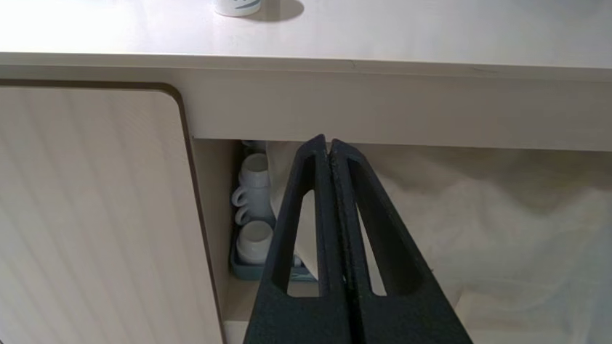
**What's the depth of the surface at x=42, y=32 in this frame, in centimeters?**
Looks like 46.9 centimeters.

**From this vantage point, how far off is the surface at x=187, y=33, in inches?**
Maybe 18.6 inches.

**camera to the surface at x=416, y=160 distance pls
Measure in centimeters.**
Approximately 76.8 centimeters.

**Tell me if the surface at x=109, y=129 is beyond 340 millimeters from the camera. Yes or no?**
Yes.

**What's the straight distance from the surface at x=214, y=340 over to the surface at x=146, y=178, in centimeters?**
Somewhere around 37.1 centimeters.

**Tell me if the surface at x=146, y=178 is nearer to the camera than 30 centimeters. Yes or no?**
No.

